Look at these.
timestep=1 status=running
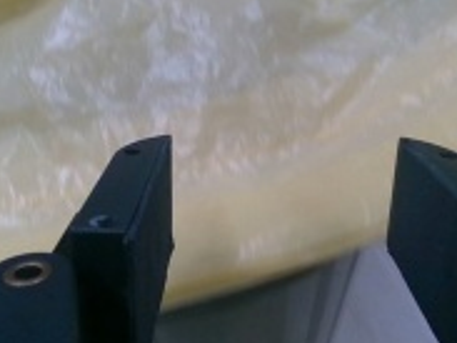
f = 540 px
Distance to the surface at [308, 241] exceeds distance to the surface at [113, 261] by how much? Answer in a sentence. The surface at [308, 241] is more remote from the camera than the surface at [113, 261] by 5.8 cm.
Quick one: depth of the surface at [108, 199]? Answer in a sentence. The z-distance from the camera to the surface at [108, 199] is 8.0 cm.
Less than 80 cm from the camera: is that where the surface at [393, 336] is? Yes.
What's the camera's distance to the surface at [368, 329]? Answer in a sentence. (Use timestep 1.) The surface at [368, 329] has a depth from the camera of 31.8 cm.
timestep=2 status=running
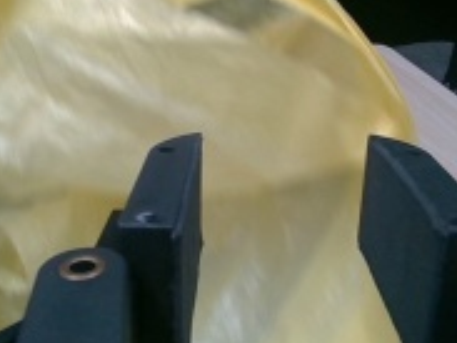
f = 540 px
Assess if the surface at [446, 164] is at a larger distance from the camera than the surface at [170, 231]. Yes.
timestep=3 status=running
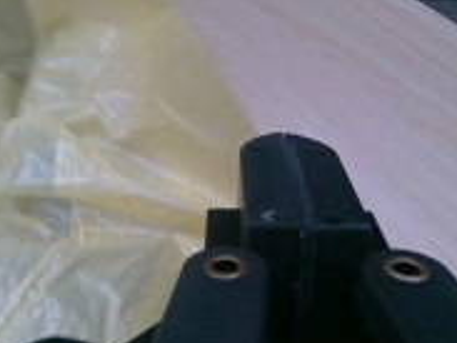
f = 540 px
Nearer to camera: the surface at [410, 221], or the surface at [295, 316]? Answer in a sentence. In the comparison between the surface at [410, 221] and the surface at [295, 316], the closer to the camera is the surface at [295, 316].
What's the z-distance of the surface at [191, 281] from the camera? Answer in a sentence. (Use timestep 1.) The surface at [191, 281] lies at roughly 12.7 cm from the camera.
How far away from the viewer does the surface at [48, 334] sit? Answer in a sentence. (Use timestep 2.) In camera coordinates, the surface at [48, 334] has a depth of 5.9 cm.
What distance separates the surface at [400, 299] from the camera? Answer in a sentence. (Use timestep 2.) The camera is separated from the surface at [400, 299] by 8.6 cm.
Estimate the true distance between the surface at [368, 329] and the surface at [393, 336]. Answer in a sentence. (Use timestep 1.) The 3D distance between the surface at [368, 329] and the surface at [393, 336] comes to 1.4 cm.
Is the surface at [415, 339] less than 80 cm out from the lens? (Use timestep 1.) Yes.
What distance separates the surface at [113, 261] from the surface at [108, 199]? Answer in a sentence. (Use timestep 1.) Measured in 3D, the distance from the surface at [113, 261] to the surface at [108, 199] is 1.1 cm.
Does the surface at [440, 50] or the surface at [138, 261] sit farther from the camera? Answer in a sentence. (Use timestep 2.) Of the surface at [440, 50] and the surface at [138, 261], the one sitting further away is the surface at [440, 50].
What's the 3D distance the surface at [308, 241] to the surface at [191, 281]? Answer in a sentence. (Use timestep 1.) Between the surface at [308, 241] and the surface at [191, 281], the distance is 2.9 cm.
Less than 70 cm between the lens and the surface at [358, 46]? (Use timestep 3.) Yes.
